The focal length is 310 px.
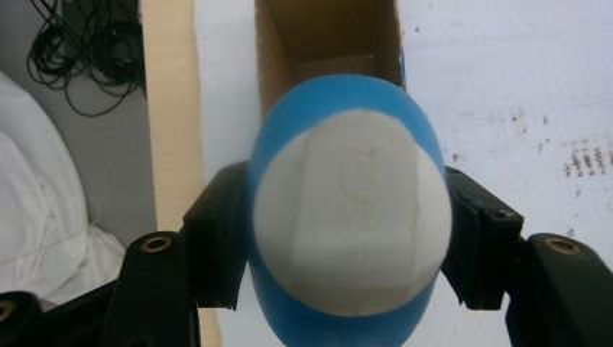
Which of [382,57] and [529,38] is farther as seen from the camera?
[529,38]

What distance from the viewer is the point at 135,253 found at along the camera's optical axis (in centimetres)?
6.9

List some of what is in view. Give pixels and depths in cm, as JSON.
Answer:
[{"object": "box", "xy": [326, 36], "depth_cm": 31.8}]

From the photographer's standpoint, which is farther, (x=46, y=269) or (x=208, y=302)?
(x=46, y=269)

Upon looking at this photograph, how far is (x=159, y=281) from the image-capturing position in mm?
61

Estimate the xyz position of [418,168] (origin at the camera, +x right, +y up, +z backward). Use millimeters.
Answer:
(24, 1, -68)

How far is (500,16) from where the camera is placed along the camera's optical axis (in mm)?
351

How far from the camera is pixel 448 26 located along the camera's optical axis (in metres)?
0.359

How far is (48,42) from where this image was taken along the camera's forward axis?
1208 millimetres

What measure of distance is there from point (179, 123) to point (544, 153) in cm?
44.1

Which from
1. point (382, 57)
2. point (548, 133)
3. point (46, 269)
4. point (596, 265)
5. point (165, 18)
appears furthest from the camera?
point (46, 269)

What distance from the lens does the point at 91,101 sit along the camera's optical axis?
118.2 cm

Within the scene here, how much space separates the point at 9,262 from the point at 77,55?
0.777 metres

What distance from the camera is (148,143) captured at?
1.133 m

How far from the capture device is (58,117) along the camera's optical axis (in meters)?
1.205

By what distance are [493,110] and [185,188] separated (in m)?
0.388

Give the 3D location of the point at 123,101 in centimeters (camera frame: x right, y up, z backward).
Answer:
(-67.9, 26.7, -115.5)

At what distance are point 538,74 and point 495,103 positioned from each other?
0.055 m
